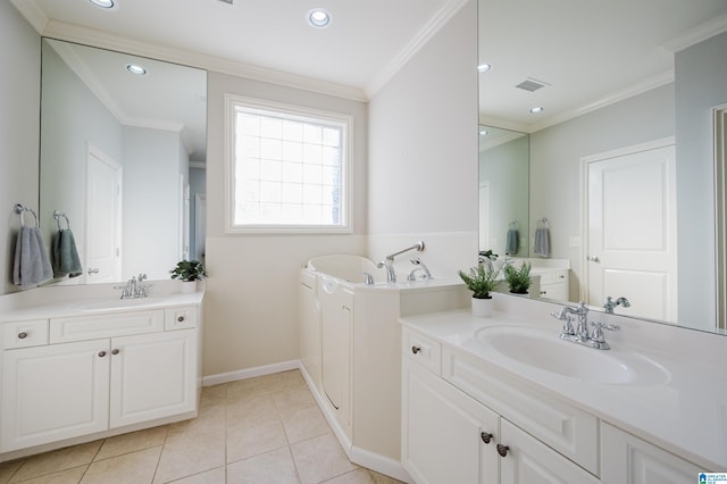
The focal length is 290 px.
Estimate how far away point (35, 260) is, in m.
1.748
